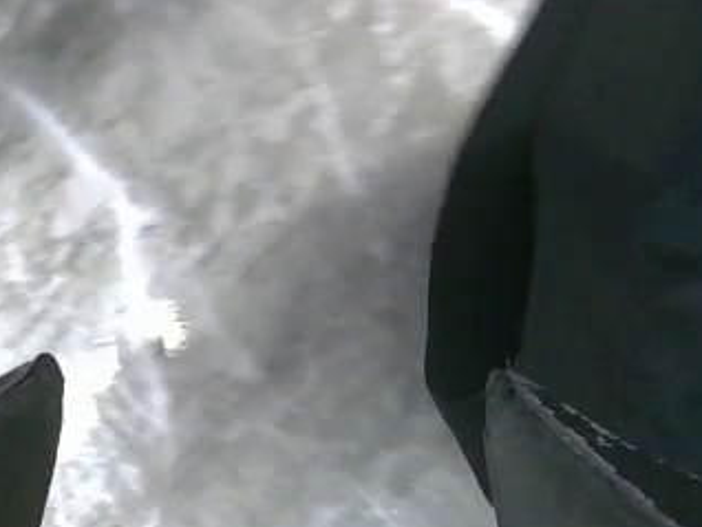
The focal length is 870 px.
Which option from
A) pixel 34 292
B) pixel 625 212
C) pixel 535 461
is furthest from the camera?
pixel 625 212

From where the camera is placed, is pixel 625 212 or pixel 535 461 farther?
pixel 625 212

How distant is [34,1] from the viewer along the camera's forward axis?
0.25 meters

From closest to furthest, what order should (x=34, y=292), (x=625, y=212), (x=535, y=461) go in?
(x=535, y=461) < (x=34, y=292) < (x=625, y=212)

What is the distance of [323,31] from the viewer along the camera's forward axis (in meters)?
0.27

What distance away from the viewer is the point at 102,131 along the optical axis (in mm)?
254

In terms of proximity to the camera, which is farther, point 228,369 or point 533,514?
point 228,369

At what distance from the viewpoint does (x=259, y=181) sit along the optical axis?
0.851ft

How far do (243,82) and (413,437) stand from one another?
4.67 inches

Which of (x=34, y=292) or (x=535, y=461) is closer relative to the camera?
(x=535, y=461)

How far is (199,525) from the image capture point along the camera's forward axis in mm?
251

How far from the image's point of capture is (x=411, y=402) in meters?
0.26

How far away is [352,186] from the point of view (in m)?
0.26

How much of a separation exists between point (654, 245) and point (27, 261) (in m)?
0.19

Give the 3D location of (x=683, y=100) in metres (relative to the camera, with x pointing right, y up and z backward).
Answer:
(0.103, 0.051, -0.275)

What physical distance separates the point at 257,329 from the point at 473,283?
67 millimetres

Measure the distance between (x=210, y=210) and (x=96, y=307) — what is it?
44mm

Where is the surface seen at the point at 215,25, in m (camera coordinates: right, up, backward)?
(-0.041, 0.072, -0.261)

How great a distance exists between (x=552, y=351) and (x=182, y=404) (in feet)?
0.37

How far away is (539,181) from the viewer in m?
0.27

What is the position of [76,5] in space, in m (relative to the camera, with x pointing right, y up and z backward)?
(-0.082, 0.077, -0.255)

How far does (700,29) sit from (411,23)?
0.302ft

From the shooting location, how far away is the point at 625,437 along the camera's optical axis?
0.869 ft
